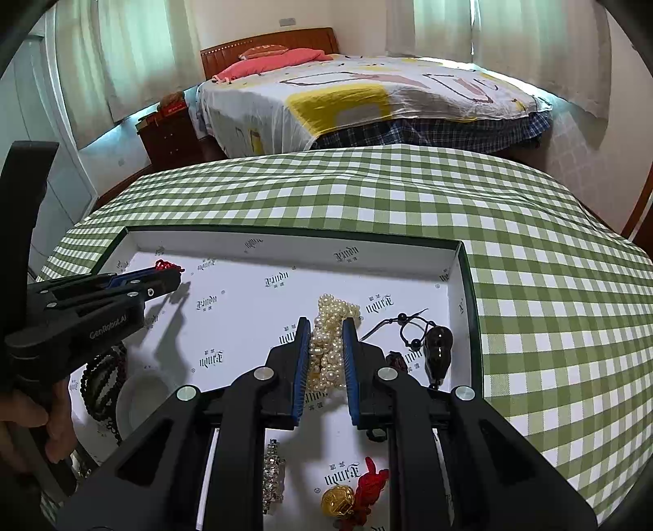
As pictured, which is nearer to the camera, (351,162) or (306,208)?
(306,208)

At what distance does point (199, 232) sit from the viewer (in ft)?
0.642

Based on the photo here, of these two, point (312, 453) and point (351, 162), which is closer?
point (312, 453)

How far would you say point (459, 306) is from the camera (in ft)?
0.446

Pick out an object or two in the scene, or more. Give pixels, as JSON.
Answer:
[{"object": "cord", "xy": [403, 331]}, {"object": "pearl strand", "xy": [331, 339]}, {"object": "pale bangle", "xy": [143, 400]}, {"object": "gold-and-red charm", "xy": [351, 498]}]

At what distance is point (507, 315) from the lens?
14.4cm

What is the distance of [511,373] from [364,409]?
12.4cm

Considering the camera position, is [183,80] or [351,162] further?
[183,80]

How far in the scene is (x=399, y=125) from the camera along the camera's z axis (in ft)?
1.551

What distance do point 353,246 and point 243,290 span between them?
3.46 inches

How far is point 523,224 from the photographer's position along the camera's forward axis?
0.631 ft

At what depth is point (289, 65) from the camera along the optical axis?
147.4 cm

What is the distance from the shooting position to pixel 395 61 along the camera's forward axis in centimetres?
107.3

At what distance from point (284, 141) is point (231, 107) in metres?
0.474

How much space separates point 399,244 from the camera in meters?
0.158

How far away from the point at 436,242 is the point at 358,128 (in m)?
0.393

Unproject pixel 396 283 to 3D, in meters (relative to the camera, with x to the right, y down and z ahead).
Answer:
(0.049, 0.014, 0.171)

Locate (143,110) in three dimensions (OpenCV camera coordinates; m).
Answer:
(-1.632, -1.354, 1.470)
